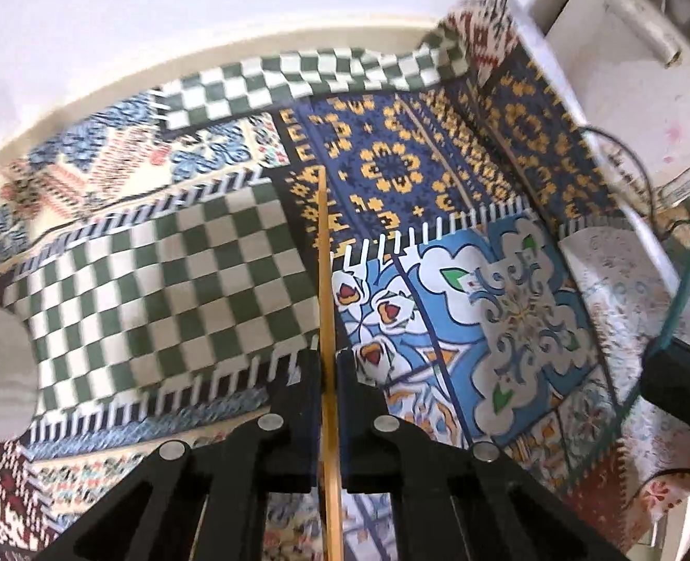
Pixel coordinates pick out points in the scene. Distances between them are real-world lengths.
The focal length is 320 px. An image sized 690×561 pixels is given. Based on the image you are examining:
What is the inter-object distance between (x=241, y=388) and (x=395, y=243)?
0.11 meters

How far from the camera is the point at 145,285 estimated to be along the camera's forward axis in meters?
0.14

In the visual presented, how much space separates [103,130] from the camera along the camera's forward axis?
0.497 ft

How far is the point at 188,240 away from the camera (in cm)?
15.6

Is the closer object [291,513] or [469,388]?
[291,513]

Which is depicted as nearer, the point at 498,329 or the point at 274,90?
the point at 498,329

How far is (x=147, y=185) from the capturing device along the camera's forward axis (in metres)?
0.16

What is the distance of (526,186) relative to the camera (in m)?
0.22

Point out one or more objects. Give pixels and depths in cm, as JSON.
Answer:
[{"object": "patchwork cloth", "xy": [163, 278], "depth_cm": 14.7}]

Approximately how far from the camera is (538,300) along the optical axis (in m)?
0.18

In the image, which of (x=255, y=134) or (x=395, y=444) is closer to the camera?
(x=395, y=444)

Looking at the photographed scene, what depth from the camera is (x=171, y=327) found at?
14.1 cm

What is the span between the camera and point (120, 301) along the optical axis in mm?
139

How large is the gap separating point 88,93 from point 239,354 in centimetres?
20.4

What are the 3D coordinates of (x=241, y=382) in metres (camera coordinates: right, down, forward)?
(-0.048, 0.048, 0.140)

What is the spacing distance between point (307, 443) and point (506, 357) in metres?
0.14

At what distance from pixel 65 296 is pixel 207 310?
0.10 m

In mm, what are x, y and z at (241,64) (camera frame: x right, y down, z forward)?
(-72, -155, 181)
